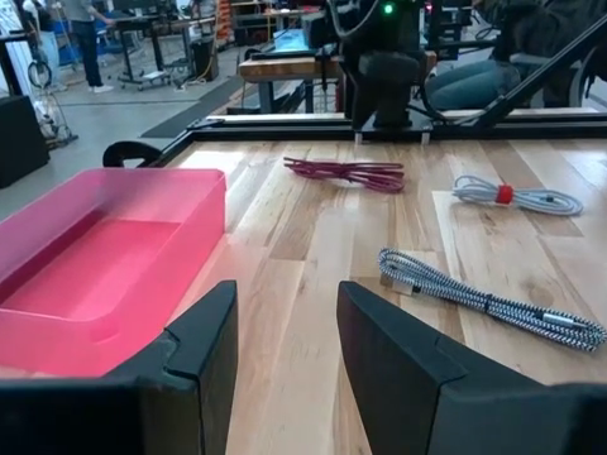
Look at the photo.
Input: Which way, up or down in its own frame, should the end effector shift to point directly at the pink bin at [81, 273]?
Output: down
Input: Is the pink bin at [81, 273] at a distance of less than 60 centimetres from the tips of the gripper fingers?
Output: yes
